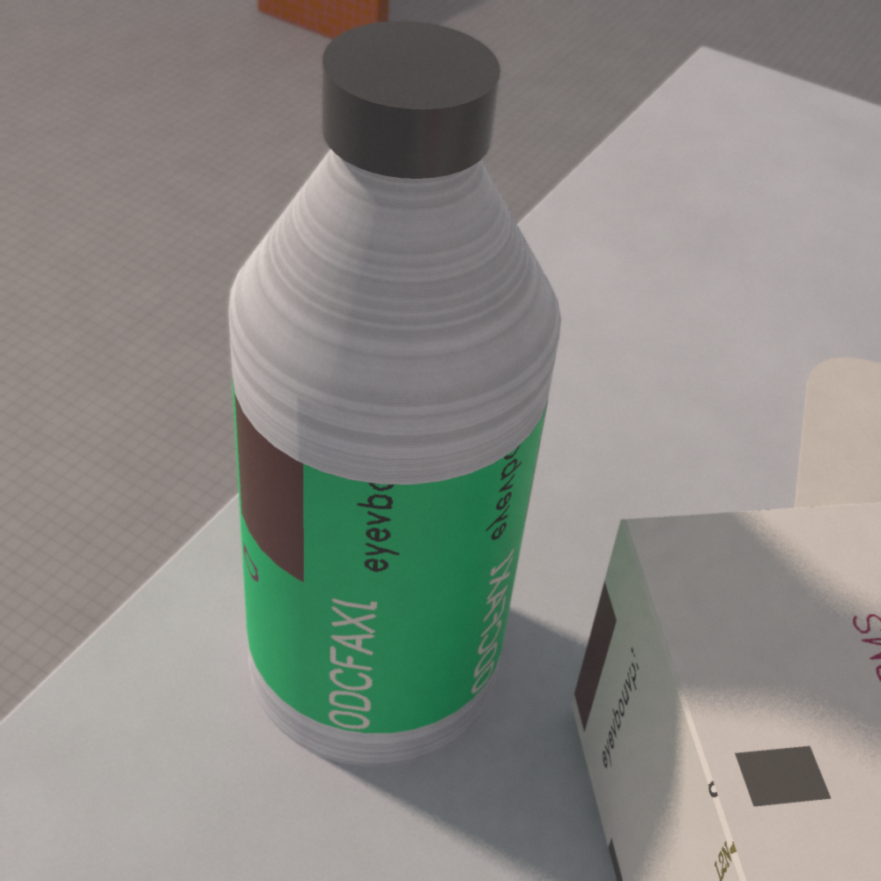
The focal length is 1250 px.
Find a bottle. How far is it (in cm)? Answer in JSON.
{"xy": [388, 407], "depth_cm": 22.3}
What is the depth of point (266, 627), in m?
0.287
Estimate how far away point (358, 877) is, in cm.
28.6
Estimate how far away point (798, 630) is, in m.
0.252
